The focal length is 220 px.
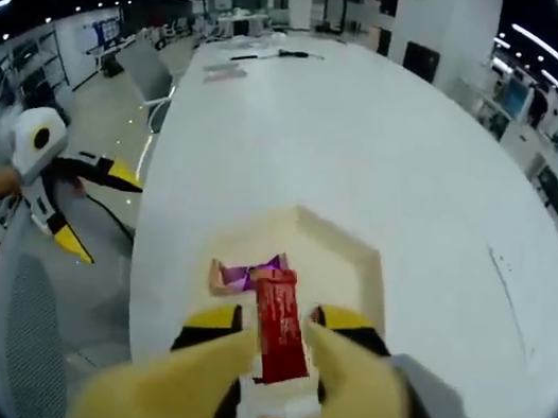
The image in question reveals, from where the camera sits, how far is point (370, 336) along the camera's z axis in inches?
2.97

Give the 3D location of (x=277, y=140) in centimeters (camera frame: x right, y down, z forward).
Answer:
(-0.3, -13.0, 41.0)

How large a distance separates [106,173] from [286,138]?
31.8 centimetres

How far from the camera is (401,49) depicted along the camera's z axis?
2.03 metres

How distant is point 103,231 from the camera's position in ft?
0.79

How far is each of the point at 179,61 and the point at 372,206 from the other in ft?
14.98

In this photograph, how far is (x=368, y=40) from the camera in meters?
4.05

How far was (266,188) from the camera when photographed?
334mm

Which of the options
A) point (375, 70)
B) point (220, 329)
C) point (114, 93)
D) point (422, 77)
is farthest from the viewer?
point (114, 93)

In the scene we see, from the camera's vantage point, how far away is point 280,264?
237mm

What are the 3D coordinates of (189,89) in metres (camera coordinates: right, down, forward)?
(-0.278, -0.370, 0.581)

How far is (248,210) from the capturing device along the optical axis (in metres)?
0.31

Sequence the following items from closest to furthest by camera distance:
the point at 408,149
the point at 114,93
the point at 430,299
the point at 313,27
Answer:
the point at 430,299 → the point at 408,149 → the point at 114,93 → the point at 313,27

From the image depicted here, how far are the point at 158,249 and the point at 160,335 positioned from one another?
0.11m

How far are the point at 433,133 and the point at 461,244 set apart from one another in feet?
1.20

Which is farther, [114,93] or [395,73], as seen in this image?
[114,93]

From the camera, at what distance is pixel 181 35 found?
4.56 m

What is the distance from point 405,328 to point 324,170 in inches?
10.64

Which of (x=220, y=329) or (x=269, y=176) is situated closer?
(x=220, y=329)

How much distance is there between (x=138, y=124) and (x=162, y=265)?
2.52 meters

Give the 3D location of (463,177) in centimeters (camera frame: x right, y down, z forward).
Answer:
(42.3, -7.1, 38.0)

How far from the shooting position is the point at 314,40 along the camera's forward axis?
3.927 ft

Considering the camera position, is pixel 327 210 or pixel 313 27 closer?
pixel 327 210
